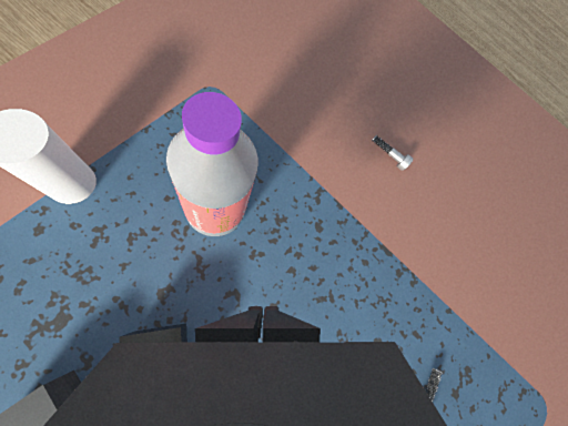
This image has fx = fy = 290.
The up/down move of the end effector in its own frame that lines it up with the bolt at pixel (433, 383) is 12.3 centimetres down.
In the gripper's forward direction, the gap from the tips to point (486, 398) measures 9.2 centimetres.
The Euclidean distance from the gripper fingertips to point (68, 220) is 21.2 centimetres.
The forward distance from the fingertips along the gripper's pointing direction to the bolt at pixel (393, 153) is 18.9 centimetres.
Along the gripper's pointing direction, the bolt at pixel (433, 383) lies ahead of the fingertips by 8.1 centimetres.
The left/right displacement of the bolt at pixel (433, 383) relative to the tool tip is 16.0 centimetres right.
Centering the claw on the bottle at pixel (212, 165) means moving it 2.9 centimetres left and 9.0 centimetres up.
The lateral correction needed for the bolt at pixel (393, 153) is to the right.
